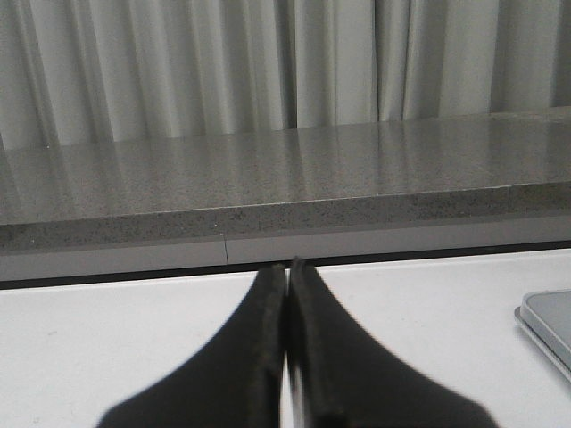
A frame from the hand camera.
The distance from the camera to the spot at 112,323 is 51 centimetres.
The distance from the camera to the spot at 253,348 is 8 centimetres.
The distance from the camera to the spot at 487,16 is 108 centimetres.
The distance from the camera to the spot at 122,81 is 113 centimetres.
